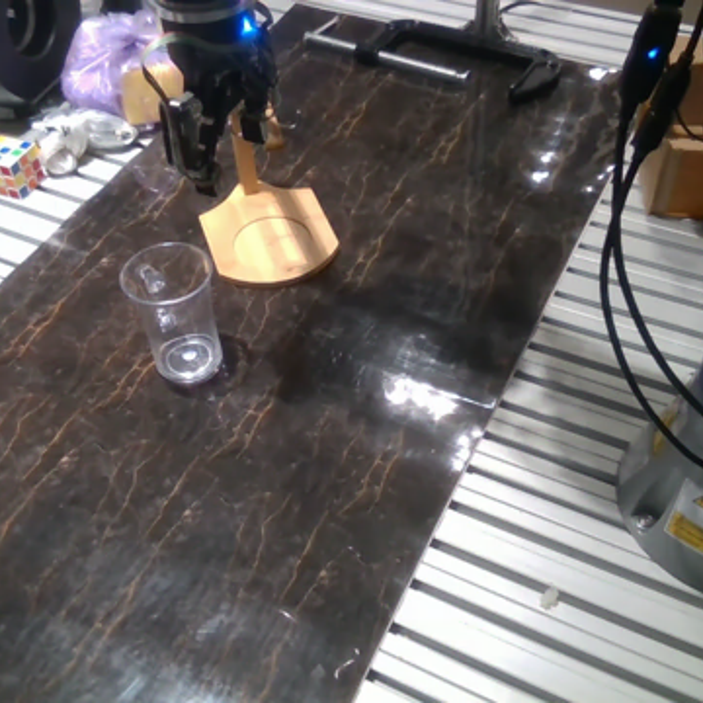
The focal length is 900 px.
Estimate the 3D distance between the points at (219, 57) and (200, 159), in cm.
9.0
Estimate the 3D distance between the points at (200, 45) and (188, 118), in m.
0.06
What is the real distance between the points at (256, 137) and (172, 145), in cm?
12.4
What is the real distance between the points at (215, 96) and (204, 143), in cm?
4.0
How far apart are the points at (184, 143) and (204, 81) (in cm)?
5.3
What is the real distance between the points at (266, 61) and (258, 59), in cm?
0.8
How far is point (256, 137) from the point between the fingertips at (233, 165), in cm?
4.3
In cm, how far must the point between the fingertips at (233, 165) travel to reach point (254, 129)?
4.4
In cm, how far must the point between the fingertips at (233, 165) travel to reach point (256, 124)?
4.7
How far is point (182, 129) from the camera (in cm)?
72.5
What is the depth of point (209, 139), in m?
0.76
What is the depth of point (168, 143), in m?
0.74
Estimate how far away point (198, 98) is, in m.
0.73
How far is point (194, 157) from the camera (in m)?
0.75
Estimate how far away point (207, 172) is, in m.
0.78
